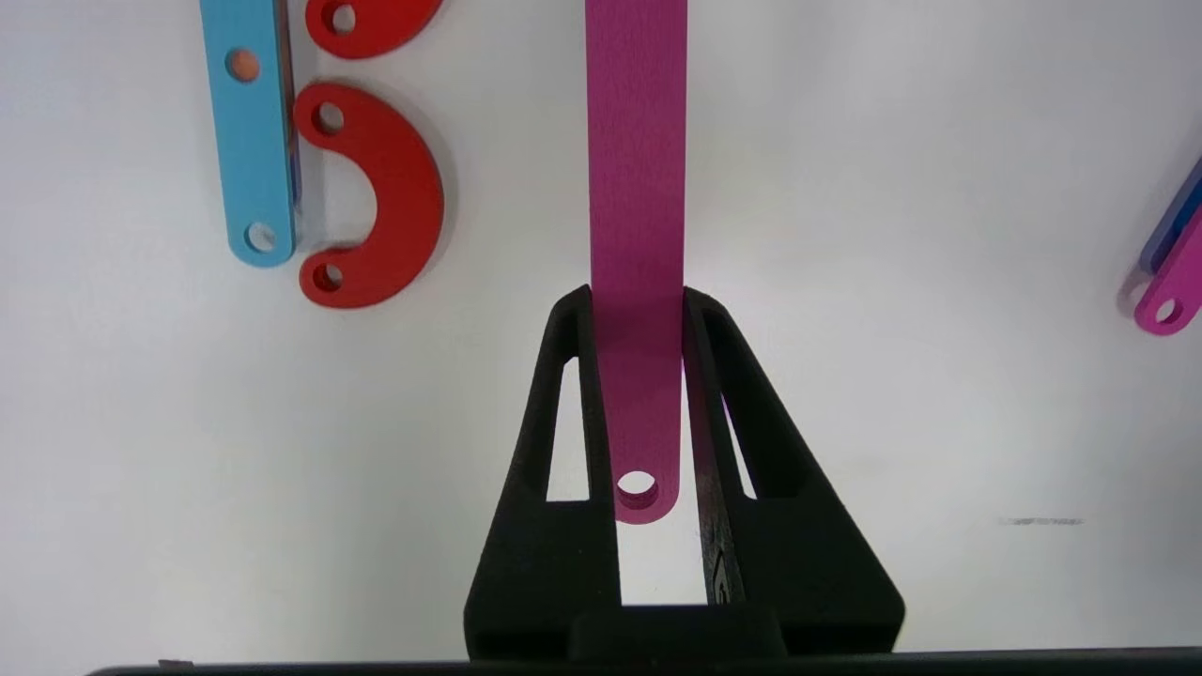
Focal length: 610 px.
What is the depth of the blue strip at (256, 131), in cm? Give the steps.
Physical size ~ 2.2 cm
Opposite edges: (215, 135), (291, 128)
Size in pixels = sqrt((291 - 215)**2 + (135 - 128)**2) = 76 px
Depth = focal length * physical size / size in pixels = 610 * 2.2 / 76 = 17.7 cm
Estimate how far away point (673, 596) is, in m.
0.262
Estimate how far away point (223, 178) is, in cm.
18.4
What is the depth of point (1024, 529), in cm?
25.9
